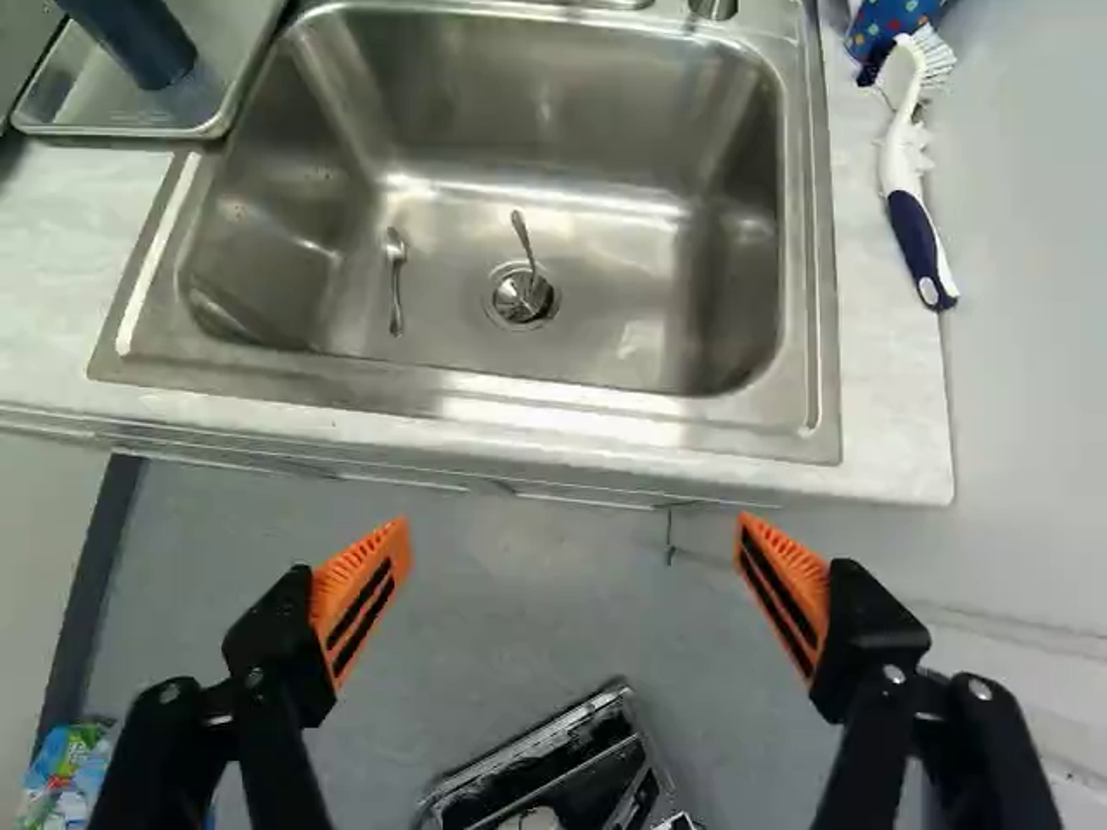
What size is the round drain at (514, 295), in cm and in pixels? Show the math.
True size ≈ 10.3 cm
Endpoints: (486, 295), (559, 295)
Apparent size = 559 − 486 = 73 px
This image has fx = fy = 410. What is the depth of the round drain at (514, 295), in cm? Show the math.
Depth = focal length × true size ÷ apparent size = 410 × 10.3 ÷ 73 = 57.8 cm
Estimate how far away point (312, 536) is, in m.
1.085
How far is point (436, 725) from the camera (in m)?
1.017
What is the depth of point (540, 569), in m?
1.104
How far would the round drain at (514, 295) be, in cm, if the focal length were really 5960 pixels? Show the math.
Depth = focal length × true size ÷ apparent size = 5960 × 10.3 ÷ 73 = 840.9 cm
